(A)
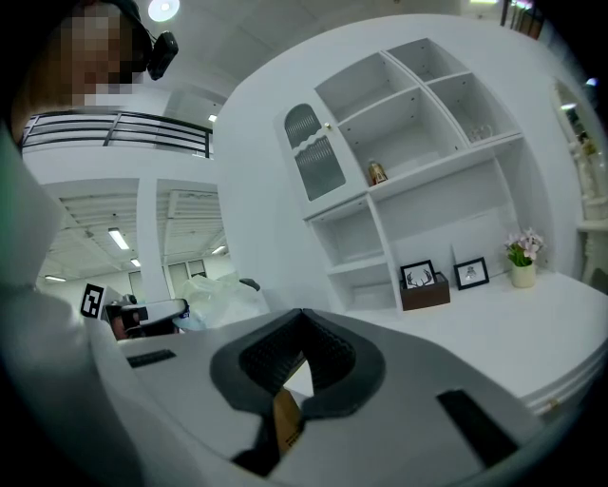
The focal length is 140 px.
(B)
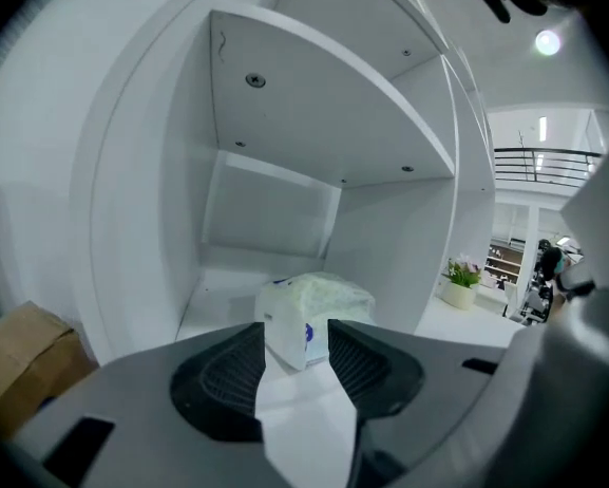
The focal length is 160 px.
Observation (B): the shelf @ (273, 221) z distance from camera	30.5cm
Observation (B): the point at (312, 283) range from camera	14.6cm
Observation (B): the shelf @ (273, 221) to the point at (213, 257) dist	13.4cm
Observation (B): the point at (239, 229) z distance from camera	27.9cm
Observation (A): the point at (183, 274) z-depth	506.2cm
